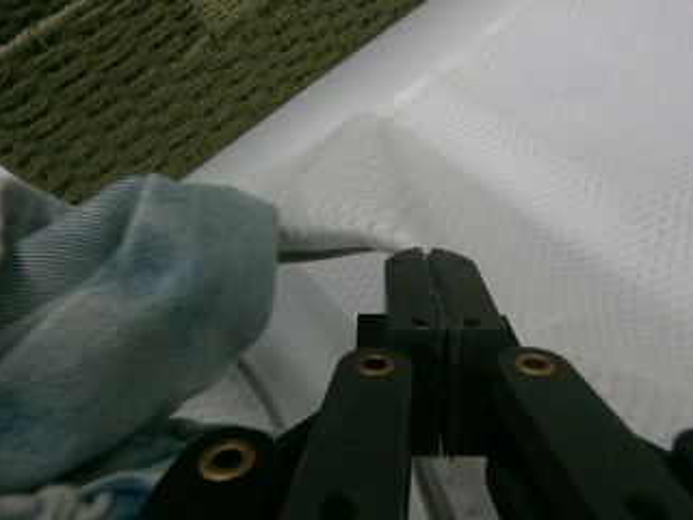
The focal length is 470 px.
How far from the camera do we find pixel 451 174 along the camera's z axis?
275mm

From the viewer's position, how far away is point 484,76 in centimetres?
30.8

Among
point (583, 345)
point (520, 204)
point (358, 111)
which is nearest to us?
point (583, 345)

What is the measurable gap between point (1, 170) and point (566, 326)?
1.465 feet

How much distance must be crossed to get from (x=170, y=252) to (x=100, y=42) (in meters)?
0.233

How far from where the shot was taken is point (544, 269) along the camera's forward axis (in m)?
0.226

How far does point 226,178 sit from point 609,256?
246 millimetres

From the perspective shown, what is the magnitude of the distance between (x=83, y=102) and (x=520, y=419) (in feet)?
1.000

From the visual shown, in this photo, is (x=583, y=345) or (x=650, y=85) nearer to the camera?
(x=583, y=345)

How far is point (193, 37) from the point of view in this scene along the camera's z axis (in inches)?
11.57

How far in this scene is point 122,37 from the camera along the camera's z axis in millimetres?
274

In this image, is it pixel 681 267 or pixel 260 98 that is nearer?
pixel 681 267

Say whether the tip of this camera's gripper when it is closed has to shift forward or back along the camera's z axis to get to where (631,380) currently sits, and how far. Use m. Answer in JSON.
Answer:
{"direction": "forward", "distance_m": 0.077}

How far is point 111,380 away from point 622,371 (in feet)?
0.629

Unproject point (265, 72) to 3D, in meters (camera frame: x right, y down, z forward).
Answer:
(-0.056, -0.131, 0.333)

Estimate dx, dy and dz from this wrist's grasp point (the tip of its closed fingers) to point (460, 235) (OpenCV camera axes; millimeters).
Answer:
(44, -20, 140)

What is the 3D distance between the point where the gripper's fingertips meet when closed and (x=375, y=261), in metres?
0.145

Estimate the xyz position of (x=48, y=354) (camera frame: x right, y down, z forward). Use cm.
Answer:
(-5.3, 1.7, 8.8)

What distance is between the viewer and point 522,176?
258mm

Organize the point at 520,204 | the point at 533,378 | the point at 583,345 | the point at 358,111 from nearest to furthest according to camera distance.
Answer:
the point at 533,378 < the point at 583,345 < the point at 520,204 < the point at 358,111

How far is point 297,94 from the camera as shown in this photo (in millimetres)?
358

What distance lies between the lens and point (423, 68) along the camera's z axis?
0.332m

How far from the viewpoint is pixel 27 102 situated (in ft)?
0.879

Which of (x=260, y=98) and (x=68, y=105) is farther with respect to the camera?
(x=260, y=98)

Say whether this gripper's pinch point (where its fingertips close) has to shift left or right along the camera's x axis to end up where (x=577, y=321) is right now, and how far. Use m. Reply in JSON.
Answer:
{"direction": "right", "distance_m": 0.088}

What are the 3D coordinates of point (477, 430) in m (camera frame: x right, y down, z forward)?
(0.022, 0.029, 0.078)
